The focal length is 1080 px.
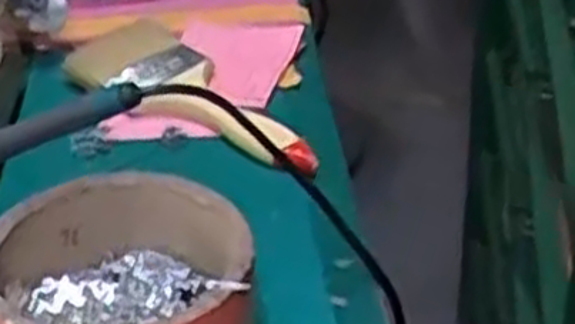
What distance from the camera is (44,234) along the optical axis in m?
0.51

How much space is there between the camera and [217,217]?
50.6 cm

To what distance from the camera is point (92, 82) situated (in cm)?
68.8

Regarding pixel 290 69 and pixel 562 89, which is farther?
pixel 562 89

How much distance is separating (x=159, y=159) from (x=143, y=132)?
0.115ft

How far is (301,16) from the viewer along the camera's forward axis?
75.5cm

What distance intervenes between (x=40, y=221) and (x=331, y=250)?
0.482 ft

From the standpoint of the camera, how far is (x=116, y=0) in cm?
77.1

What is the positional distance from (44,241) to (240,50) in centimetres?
25.8

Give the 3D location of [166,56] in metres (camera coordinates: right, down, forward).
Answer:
(-0.077, -0.067, 0.690)

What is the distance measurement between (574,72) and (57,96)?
1.318 feet

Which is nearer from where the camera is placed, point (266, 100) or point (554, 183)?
point (266, 100)

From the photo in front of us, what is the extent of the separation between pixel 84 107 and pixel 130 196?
5.9 cm

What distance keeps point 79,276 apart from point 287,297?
10.2cm

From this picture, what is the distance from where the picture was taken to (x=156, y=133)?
25.38 inches

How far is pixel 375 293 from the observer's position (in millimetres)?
524

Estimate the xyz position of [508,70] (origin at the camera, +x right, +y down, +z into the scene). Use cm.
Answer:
(22.5, -9.3, 112.1)

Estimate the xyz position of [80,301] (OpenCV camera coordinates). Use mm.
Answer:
(-96, 65, 499)

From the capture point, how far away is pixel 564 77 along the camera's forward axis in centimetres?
83.6

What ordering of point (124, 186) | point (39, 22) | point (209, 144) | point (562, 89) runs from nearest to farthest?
point (124, 186), point (209, 144), point (39, 22), point (562, 89)

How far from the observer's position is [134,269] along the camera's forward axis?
525 mm

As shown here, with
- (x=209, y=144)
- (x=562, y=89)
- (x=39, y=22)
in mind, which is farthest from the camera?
(x=562, y=89)
